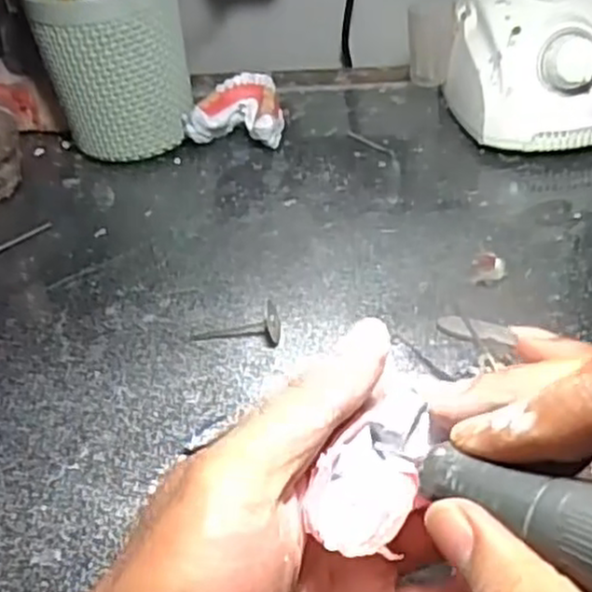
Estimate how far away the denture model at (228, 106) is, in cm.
51.6
